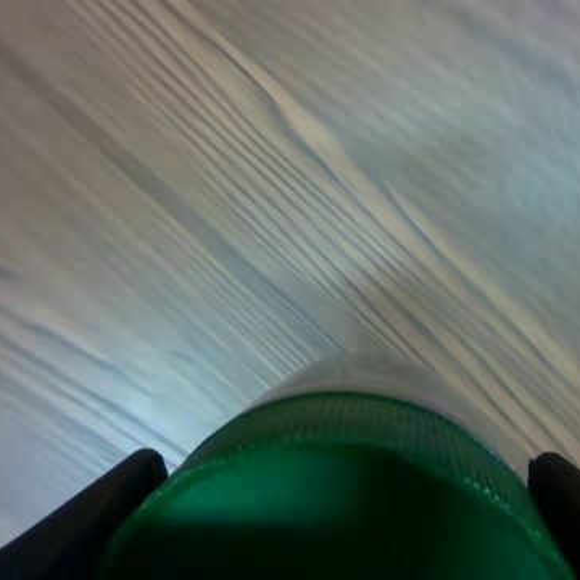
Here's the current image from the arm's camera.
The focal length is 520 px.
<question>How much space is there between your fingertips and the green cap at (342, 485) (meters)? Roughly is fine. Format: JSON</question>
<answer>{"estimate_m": 0.03}</answer>
